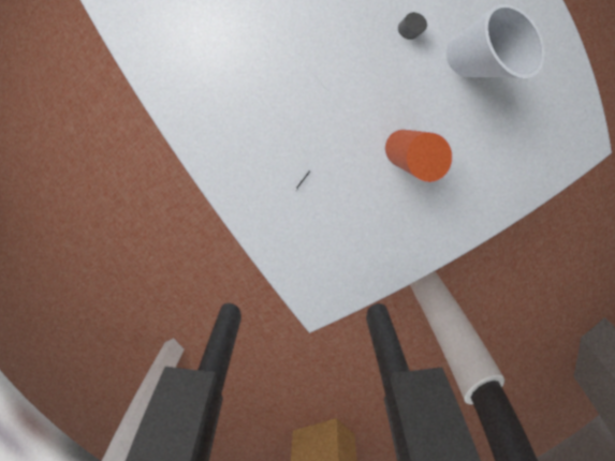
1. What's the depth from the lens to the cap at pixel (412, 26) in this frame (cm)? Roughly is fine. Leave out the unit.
23
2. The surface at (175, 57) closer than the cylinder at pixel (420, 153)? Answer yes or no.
no
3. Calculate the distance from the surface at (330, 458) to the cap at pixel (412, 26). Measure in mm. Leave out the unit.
1696
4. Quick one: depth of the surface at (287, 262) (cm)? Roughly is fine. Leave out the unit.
35
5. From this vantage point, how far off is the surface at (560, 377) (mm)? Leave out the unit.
1372
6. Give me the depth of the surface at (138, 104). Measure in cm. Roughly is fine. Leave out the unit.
84
